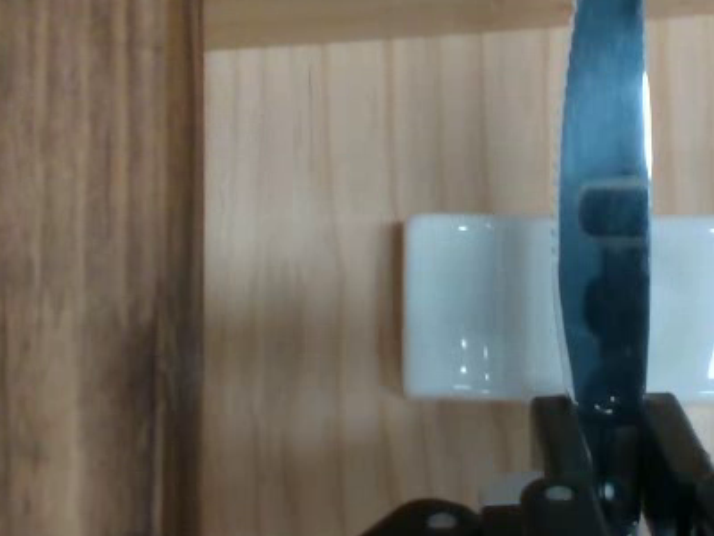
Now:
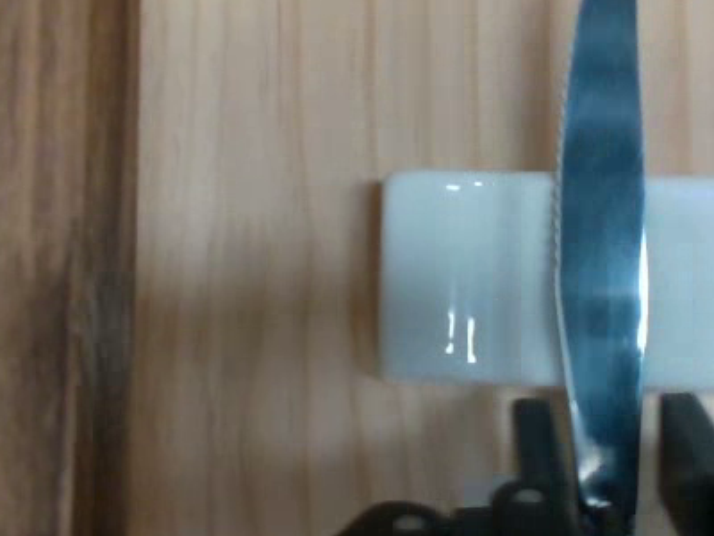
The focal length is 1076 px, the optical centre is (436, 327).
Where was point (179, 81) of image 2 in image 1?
[223, 136]
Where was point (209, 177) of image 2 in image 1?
[251, 221]
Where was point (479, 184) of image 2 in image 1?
[488, 226]
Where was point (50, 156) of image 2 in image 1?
[138, 229]
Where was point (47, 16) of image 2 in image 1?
[132, 117]
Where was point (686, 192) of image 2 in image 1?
[669, 229]
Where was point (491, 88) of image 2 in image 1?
[497, 137]
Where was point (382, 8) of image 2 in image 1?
[400, 68]
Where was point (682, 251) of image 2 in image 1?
[666, 280]
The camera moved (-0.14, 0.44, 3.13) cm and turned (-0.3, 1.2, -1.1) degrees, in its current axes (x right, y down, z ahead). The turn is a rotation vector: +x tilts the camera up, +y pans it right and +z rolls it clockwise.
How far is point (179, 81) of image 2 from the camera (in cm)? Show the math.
Same point in image 1: (223, 136)
Lens distortion: small
Corrected for the turn = (223, 136) rotated by (0.3, -1.2, 1.1) degrees = (203, 125)
Parallax in y = 125 - 81 = 44 px
Pixels from centre = 125 - 327 = -202 px
Depth = (focal length * move down - pixels from centre * move ahead) / parallax = (1076 * 0.44 - (-202) * 3.13) / 44 = (473.44 - (-632.26)) / 44 = 1105.7 / 44 = 25.1 cm
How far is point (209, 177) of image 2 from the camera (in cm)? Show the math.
Same point in image 1: (251, 221)
Lens distortion: small
Corrected for the turn = (251, 221) rotated by (0.3, -1.2, 1.1) degrees = (230, 211)
Parallax in y = 211 - 177 = 34 px
Pixels from centre = 211 - 327 = -116 px
Depth = (focal length * move down - pixels from centre * move ahead) / parallax = (1076 * 0.44 - (-116) * 3.13) / 34 = (473.44 - (-363.08)) / 34 = 836.52 / 34 = 24.6 cm
